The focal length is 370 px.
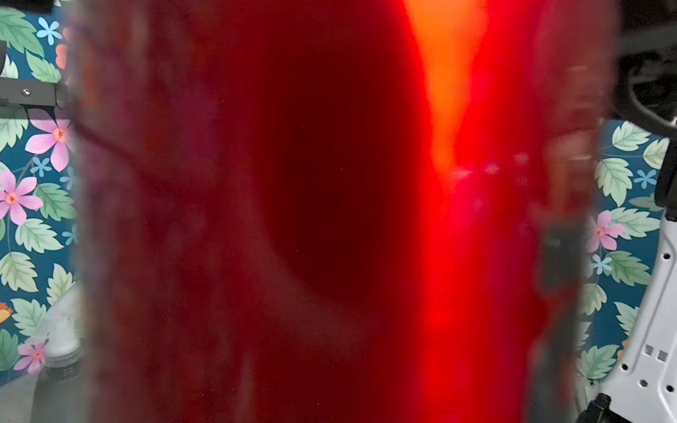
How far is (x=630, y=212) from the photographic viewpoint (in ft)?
2.03

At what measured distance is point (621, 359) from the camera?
37.0 cm

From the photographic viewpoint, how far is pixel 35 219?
0.54 m

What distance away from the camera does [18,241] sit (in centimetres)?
53.0

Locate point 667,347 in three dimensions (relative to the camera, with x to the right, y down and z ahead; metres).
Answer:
(0.305, 0.118, 0.344)

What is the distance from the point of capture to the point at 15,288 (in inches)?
21.14

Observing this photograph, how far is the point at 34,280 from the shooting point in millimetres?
557

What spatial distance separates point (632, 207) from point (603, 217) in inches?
1.64

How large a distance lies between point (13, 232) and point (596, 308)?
0.96 m

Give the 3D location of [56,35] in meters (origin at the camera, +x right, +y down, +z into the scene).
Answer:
(-0.396, -0.231, 0.510)

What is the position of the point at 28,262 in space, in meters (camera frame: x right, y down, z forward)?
(-0.473, 0.073, 0.545)

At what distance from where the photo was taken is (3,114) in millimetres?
487

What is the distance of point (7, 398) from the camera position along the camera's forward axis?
0.49m

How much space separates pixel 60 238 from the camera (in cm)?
58.0
